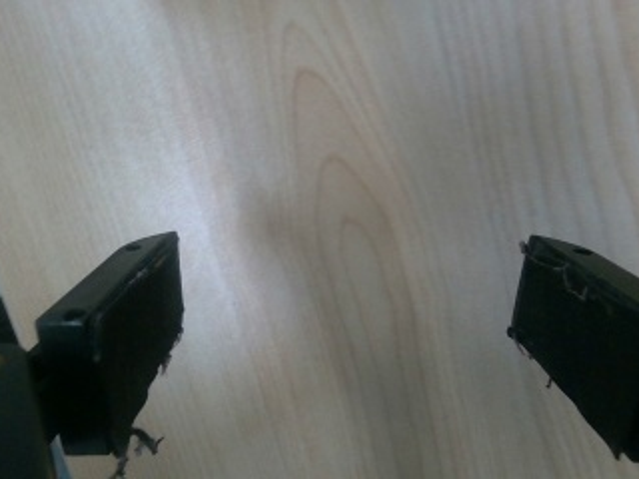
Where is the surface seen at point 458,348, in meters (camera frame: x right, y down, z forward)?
(0.048, 0.038, 0.153)

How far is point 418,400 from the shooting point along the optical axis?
0.156 m

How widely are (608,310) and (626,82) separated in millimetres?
107

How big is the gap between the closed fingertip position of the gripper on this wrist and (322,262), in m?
0.037

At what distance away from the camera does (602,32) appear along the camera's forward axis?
141 millimetres

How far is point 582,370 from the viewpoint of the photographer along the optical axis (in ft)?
0.262

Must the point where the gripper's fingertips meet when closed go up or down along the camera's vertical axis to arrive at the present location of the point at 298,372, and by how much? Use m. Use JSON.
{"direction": "down", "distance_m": 0.041}

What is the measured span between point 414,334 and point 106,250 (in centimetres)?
11.2

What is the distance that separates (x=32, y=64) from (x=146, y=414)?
12.9cm

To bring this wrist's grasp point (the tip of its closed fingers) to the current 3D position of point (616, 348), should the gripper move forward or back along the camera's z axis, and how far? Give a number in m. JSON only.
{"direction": "back", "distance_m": 0.041}

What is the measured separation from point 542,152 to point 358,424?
113mm

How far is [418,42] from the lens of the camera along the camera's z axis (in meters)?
0.141

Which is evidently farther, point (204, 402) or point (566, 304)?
point (204, 402)

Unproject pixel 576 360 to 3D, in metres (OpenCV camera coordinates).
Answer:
(0.047, 0.022, 0.081)

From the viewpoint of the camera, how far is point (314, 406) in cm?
15.6

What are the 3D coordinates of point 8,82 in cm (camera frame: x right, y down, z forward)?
(-10.6, -5.3, 14.3)

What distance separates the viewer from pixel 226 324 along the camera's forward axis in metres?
0.153

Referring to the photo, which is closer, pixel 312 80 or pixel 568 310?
pixel 568 310

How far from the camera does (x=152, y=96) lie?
0.471 feet

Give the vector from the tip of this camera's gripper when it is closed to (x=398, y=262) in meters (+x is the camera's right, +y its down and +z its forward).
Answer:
(0.022, 0.001, 0.037)

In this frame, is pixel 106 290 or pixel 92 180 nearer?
pixel 106 290

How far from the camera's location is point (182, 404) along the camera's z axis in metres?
0.157

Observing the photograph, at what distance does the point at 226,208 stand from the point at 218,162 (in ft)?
0.052

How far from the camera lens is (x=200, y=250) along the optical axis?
0.150 meters

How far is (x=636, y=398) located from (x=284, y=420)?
11.6 cm
